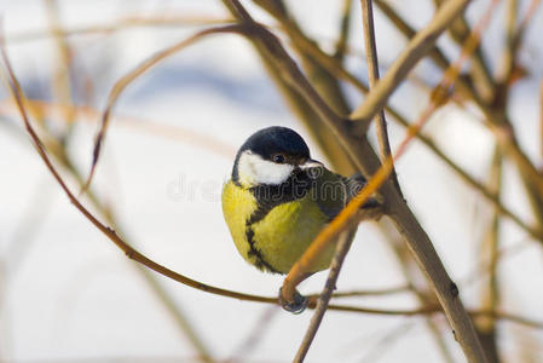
1. depth from camera for the bird perched on branch located at (282, 200)
~51.0 cm.
2. how far the bird perched on branch located at (282, 200) from the spot at (273, 213)
~1.0 cm.
3. How far is the spot at (318, 180) from the spot at (267, 201)?
~3.3 cm.
4. Can you tell how far the spot at (267, 201) is from the camera?
~51.1 cm.
5. Quick one: depth of the spot at (318, 180)?
~52.9 cm.
6. how about the spot at (246, 188), is it farther than 130 cm from the camera
Return a boolean.
False
